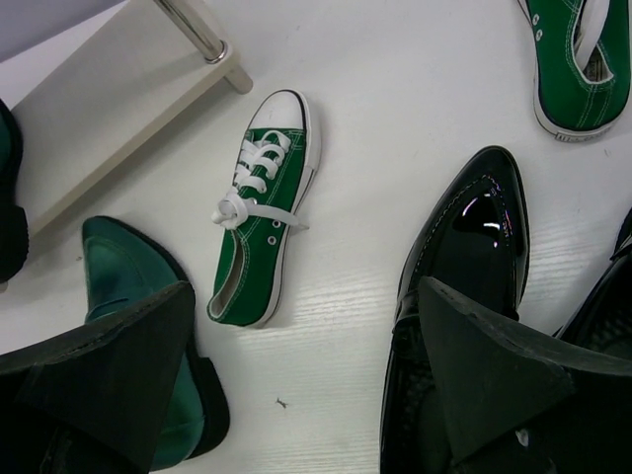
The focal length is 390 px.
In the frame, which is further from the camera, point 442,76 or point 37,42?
point 37,42

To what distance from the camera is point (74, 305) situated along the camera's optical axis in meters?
0.509

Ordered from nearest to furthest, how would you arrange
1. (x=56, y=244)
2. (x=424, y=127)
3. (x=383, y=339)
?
(x=383, y=339) < (x=424, y=127) < (x=56, y=244)

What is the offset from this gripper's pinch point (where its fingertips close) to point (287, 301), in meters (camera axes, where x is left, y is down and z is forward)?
(0.026, 0.045, 0.258)

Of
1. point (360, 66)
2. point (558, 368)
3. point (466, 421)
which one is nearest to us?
point (558, 368)

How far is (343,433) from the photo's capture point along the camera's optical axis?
0.357 meters

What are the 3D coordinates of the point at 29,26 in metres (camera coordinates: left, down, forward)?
(0.488, -0.361, 0.653)

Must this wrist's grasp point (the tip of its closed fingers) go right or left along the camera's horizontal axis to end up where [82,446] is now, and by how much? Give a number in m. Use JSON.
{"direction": "left", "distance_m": 0.044}

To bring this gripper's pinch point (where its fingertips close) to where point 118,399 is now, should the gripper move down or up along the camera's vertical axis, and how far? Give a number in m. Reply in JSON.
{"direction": "down", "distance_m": 0.019}

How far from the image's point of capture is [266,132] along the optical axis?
40.7 centimetres

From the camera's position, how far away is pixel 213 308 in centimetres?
34.5

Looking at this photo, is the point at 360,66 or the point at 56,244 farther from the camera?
the point at 56,244

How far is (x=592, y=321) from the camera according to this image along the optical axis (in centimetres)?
25.8

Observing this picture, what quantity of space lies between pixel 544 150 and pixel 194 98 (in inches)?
14.60

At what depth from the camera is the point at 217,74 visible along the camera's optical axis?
0.439 m

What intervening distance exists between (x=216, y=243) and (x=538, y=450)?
0.416 meters

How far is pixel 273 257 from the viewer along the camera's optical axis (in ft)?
1.250

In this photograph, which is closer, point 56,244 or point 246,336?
point 246,336

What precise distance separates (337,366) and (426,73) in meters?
0.317

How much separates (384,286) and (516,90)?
0.756 feet

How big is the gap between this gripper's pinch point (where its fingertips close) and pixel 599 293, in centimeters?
21.6

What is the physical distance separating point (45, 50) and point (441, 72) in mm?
672

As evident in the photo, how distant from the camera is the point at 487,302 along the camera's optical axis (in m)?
0.280

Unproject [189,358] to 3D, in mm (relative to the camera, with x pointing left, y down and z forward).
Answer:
(134, 124, 403)

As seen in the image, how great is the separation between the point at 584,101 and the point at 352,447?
34.7 centimetres

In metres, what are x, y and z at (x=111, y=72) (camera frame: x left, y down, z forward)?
(0.263, -0.213, 0.492)

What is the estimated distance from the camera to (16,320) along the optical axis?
0.541 m
